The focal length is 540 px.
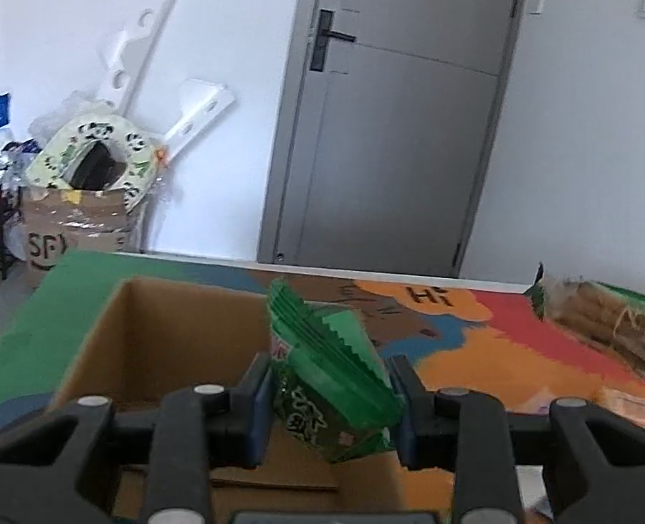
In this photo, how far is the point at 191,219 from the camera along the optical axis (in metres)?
2.002

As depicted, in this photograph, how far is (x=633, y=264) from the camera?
1.213 m

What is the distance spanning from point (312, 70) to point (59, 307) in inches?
62.69

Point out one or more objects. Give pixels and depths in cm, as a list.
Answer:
- cardboard box (167, 335): 33.5 cm

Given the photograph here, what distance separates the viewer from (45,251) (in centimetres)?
163.4

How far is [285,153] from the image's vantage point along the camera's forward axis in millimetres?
1946

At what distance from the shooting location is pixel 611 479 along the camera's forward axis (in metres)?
0.064

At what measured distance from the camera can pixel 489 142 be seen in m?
2.048

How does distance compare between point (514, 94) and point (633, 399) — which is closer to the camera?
point (633, 399)

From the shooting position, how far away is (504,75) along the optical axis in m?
1.939

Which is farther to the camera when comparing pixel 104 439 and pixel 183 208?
pixel 183 208

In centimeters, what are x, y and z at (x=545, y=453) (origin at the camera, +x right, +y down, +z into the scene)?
(4.3, 3.7, 9.2)

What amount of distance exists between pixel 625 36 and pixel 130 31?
62.68 inches

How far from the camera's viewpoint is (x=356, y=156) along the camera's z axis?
2.007 metres

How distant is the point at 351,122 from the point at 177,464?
195.8 centimetres

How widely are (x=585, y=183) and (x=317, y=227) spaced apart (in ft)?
3.411

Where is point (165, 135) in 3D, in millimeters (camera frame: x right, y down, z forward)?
(-557, -446, 1801)

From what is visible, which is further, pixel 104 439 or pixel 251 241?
pixel 251 241
